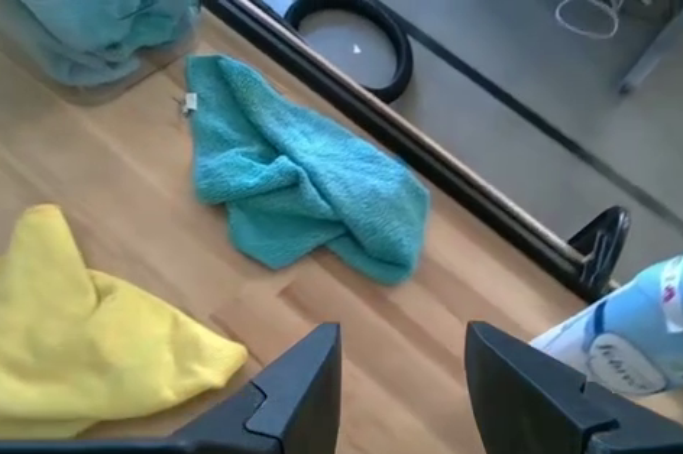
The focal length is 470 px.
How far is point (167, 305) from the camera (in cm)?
32.6
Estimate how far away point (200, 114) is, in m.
0.421
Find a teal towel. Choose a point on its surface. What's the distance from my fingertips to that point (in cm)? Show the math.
Where the fingertips would meet: at (411, 340), depth ≈ 10.9 cm
Teal towel: at (307, 172), depth ≈ 38.8 cm
Ahead = object depth − fingertip depth = 38.8 − 10.9 = 27.9 cm
Right of the fingertips ≈ -5.9 cm
Down from the fingertips ≈ -9.1 cm
Straight-line distance = √(ahead² + right² + down²) = √(27.9² + (-5.9)² + (-9.1)²) = 29.9 cm
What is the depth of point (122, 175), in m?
0.382
